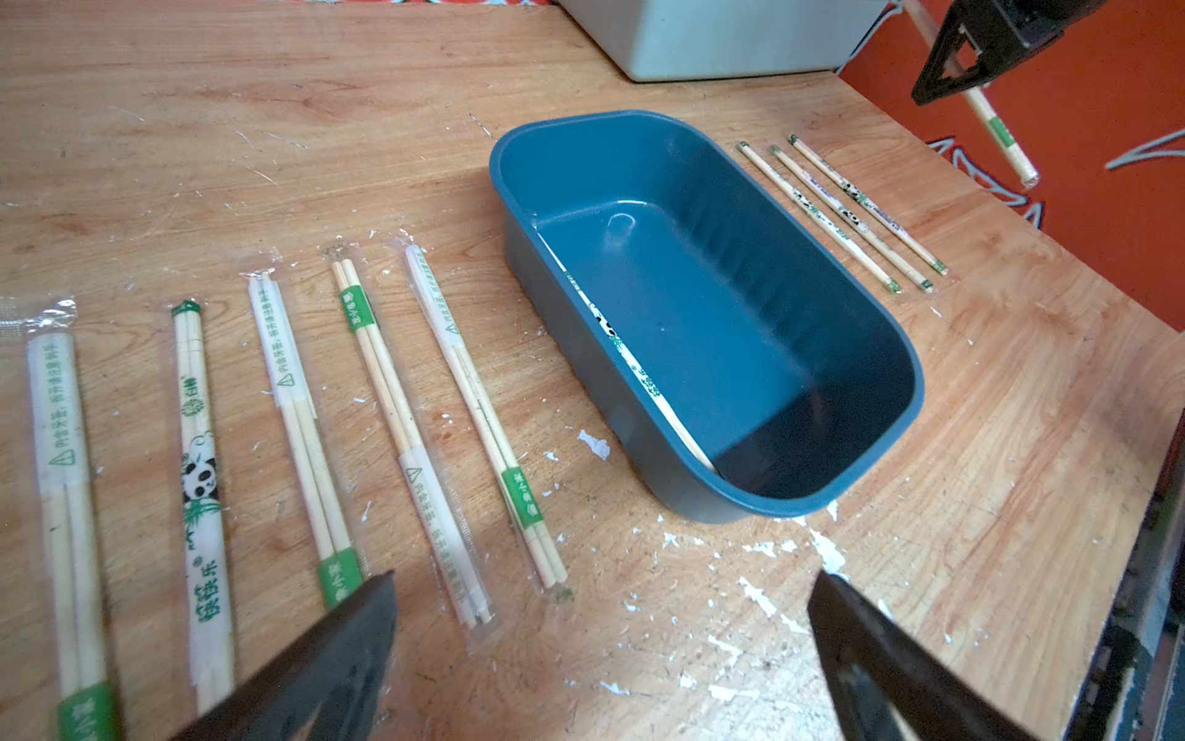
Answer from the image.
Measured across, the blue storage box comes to 0.165 m.
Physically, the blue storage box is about 0.252 m in length.
